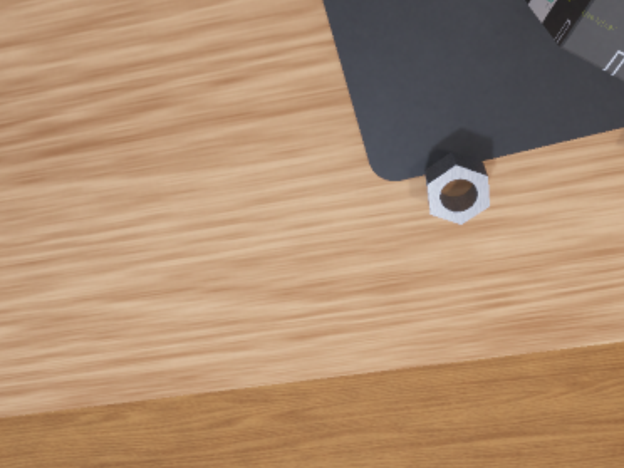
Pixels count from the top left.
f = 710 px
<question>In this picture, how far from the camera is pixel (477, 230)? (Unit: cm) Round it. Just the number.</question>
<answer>41</answer>
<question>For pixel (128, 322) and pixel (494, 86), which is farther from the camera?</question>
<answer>pixel (128, 322)</answer>
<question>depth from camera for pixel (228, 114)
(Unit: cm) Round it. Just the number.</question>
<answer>38</answer>
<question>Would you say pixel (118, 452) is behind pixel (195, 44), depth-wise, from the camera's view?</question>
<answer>yes</answer>
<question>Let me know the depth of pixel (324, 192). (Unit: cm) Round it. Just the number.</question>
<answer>40</answer>
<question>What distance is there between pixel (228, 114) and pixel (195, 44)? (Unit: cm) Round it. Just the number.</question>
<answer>4</answer>
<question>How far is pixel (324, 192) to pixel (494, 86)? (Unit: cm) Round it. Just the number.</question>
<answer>11</answer>
